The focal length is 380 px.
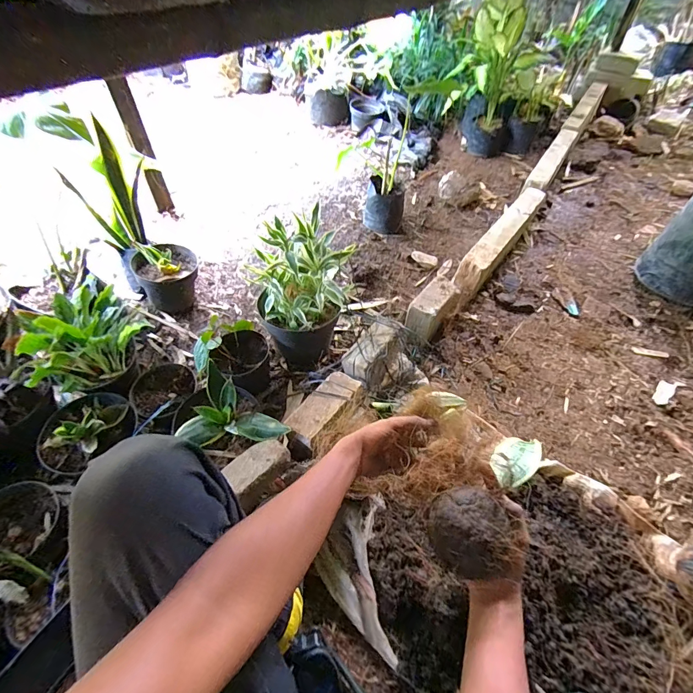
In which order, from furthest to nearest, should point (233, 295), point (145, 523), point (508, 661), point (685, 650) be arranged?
point (233, 295) → point (685, 650) → point (508, 661) → point (145, 523)

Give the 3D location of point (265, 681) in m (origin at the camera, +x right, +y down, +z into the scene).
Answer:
(-0.077, 0.317, 0.356)

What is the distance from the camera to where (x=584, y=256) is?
1.410m

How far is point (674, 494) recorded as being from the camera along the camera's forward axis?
2.688 ft

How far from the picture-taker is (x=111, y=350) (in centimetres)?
88.2

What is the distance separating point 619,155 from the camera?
1.871 metres

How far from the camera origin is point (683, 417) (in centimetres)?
96.0

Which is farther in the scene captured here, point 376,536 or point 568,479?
point 568,479

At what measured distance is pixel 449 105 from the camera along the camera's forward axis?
1864 millimetres

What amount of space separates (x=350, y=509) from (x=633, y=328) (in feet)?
3.531

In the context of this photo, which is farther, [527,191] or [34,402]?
[527,191]

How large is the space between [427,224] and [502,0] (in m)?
1.122

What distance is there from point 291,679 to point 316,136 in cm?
219.4

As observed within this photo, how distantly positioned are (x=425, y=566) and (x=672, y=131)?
8.592ft

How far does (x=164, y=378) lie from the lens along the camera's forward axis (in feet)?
2.966

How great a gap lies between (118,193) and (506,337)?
118.3 centimetres

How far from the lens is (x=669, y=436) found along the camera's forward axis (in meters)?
0.921

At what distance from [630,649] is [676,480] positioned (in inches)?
15.23

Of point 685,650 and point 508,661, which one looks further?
point 685,650

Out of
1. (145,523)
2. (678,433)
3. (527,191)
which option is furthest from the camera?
(527,191)

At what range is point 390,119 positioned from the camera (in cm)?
190.0

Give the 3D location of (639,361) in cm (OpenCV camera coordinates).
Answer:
(86.8, 4.5, 111.3)

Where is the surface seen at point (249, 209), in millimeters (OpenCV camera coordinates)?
(-410, -577, 1586)
